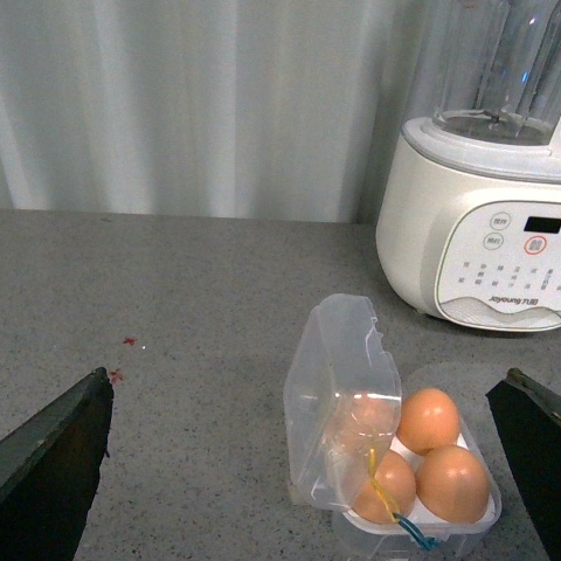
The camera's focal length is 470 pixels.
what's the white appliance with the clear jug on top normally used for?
it's normally used for blending food or drinks.
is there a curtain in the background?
yes, there's a pale curtain hanging at the back.
in gripper-cam coordinates, is the point @ (x=354, y=532) an up move or a down move? Return JSON.
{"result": "down"}
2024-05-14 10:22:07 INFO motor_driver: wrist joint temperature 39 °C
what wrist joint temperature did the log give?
39 °C
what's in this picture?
a clear plastic container of brown eggs with its lid propped open sits on a grey speckled surface near a white kitchen appliance, with a pale curtain behind and black gripper fingers at the edges.
